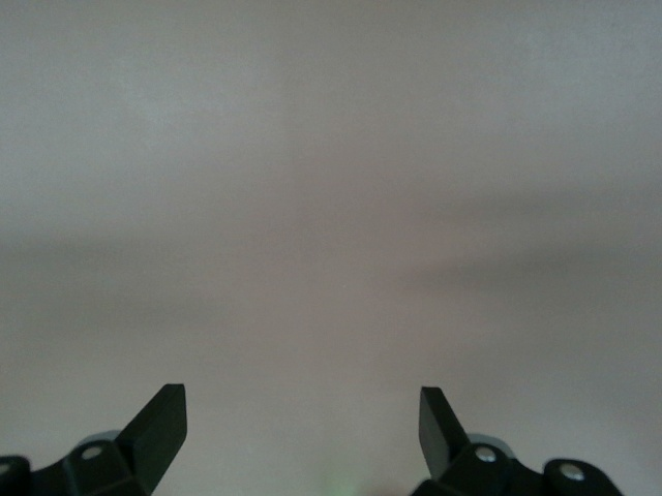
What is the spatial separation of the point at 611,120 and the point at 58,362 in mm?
824

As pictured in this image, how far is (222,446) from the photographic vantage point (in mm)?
630

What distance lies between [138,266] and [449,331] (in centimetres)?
44.1

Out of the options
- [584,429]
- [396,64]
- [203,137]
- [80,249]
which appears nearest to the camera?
[396,64]

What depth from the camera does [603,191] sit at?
1.630 feet

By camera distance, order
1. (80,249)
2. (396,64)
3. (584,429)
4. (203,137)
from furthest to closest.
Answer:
(584,429) > (80,249) > (203,137) > (396,64)

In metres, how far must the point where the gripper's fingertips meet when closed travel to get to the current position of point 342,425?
0.493

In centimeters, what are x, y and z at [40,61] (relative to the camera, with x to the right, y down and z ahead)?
(-35.4, -22.8, 48.0)

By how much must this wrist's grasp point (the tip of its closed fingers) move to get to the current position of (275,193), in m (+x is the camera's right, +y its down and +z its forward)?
(-0.063, -0.131, 0.350)

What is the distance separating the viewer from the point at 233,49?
46.8 centimetres

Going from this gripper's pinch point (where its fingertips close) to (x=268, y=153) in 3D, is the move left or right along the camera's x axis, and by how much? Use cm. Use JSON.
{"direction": "left", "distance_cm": 7.1}

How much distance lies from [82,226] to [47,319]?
160 millimetres

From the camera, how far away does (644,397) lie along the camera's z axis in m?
0.575

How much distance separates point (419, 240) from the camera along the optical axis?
1.718ft

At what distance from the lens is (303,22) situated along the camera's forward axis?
0.457 meters

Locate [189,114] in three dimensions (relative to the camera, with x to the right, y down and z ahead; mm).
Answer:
(-177, -167, 490)

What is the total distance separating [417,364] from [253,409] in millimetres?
256

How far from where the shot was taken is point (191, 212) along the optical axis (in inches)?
20.65

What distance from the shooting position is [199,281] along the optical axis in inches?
21.72

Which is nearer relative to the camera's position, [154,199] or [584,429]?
[154,199]

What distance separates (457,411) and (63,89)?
0.688 m

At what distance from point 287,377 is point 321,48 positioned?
44.6 centimetres

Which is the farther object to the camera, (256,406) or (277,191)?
(256,406)

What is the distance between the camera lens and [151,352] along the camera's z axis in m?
0.586

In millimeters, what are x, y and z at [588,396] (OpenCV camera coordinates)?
(371, 214, 579)

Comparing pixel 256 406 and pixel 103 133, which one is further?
pixel 256 406

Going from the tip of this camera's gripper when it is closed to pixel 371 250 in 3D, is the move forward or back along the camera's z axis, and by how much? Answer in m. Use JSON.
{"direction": "forward", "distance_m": 0.366}
